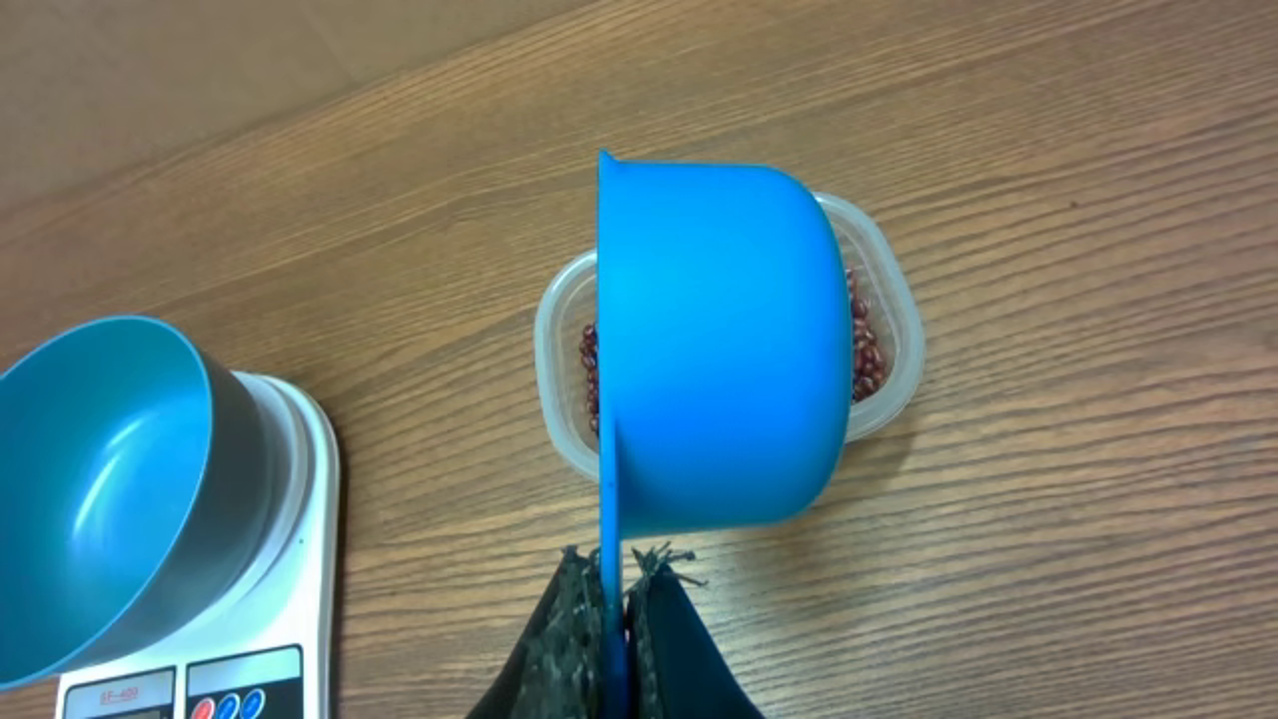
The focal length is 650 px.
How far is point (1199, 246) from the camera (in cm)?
31.0
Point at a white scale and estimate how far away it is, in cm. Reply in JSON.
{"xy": [236, 668], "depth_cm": 31.9}
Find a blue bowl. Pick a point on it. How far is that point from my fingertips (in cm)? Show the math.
Where the fingertips would meet: pixel (632, 594), depth ≈ 9.5 cm
Blue bowl: pixel (134, 488), depth ≈ 35.7 cm
Ahead = object depth − fingertip depth = 35.7 − 9.5 = 26.2 cm
Right of the fingertips ≈ -27.7 cm
Down from the fingertips ≈ 3.9 cm
Straight-line distance = √(ahead² + right² + down²) = √(26.2² + (-27.7)² + 3.9²) = 38.3 cm
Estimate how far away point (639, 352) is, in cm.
9.2
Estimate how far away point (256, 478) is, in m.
0.310
